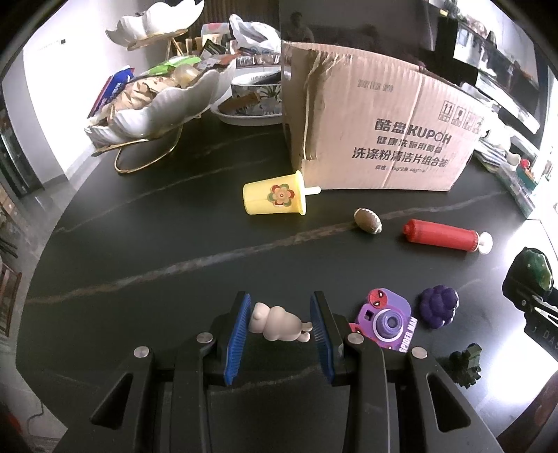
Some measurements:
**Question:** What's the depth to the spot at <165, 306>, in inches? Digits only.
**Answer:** 6.4

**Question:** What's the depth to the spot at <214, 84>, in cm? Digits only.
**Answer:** 22.2

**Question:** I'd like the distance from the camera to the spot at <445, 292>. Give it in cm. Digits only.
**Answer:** 13.5

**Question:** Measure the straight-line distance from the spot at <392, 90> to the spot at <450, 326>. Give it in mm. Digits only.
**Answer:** 216

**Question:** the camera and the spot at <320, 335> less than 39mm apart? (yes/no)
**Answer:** No.

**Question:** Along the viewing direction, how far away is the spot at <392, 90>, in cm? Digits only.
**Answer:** 12.9

